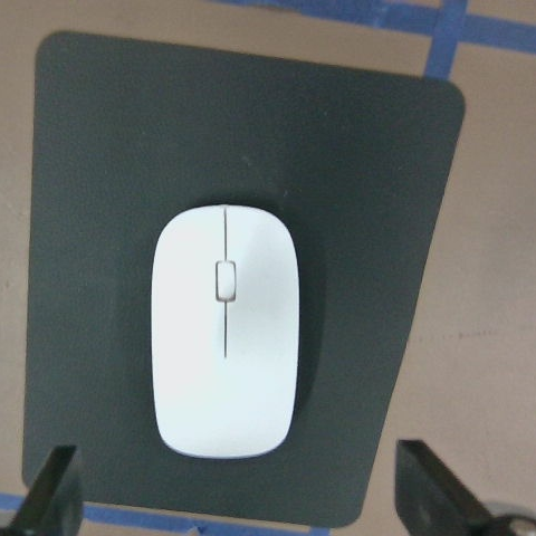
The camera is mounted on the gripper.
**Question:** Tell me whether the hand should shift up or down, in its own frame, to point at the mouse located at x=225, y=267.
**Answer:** up

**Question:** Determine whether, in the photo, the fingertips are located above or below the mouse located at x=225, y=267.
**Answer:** below

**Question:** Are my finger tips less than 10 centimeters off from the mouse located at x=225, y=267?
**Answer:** yes

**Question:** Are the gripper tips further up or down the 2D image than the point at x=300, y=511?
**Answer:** up

